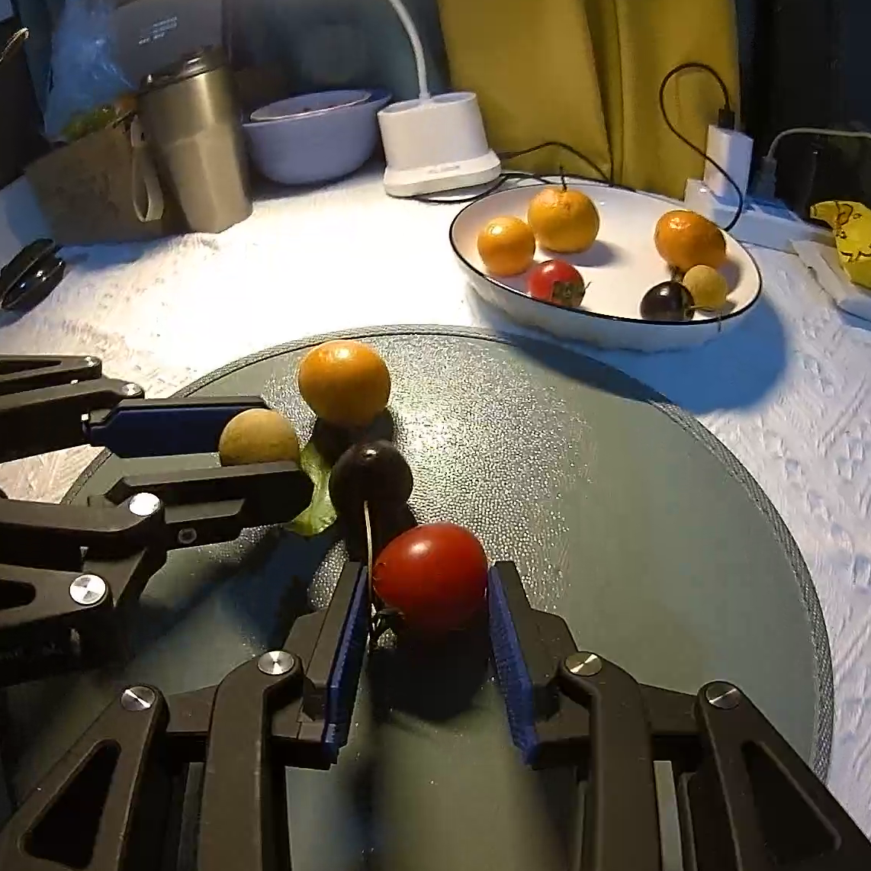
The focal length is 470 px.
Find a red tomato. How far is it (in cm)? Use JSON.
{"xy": [428, 573], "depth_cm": 11.2}
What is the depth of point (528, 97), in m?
0.322
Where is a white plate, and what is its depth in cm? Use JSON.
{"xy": [623, 264], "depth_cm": 24.3}
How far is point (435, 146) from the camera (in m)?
0.349
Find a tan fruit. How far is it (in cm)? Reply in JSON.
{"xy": [254, 436], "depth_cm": 12.7}
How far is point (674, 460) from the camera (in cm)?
15.8
